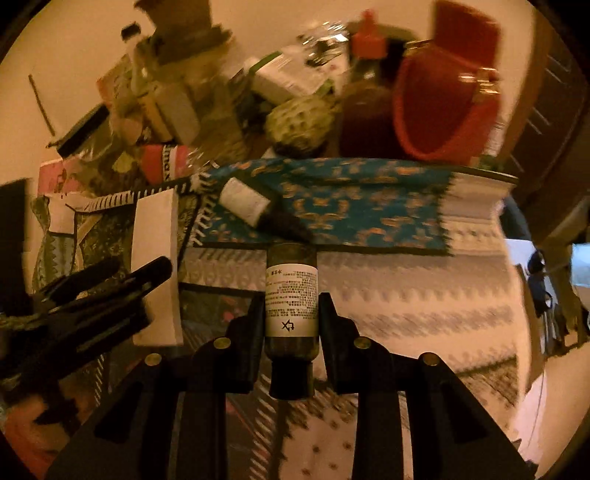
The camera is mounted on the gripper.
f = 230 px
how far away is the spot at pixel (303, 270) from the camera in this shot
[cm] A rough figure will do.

11

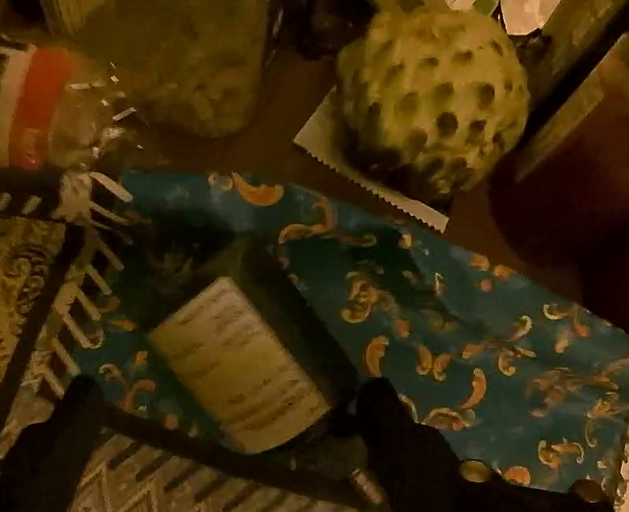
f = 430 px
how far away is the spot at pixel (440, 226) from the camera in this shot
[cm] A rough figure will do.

17

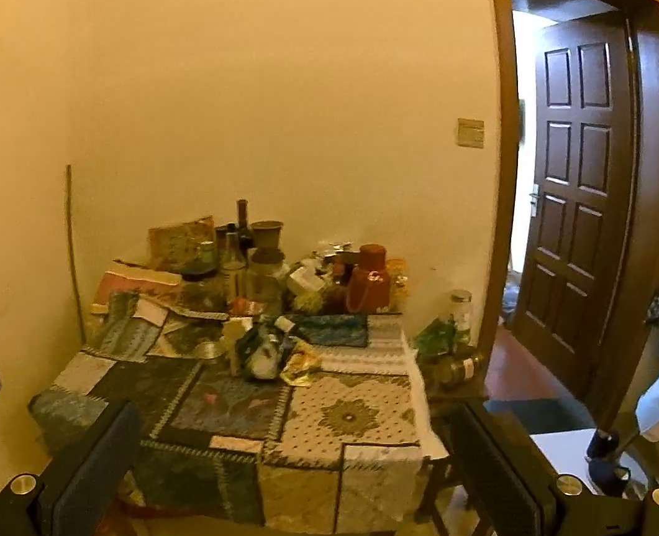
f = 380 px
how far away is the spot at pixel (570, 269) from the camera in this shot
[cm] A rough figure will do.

179

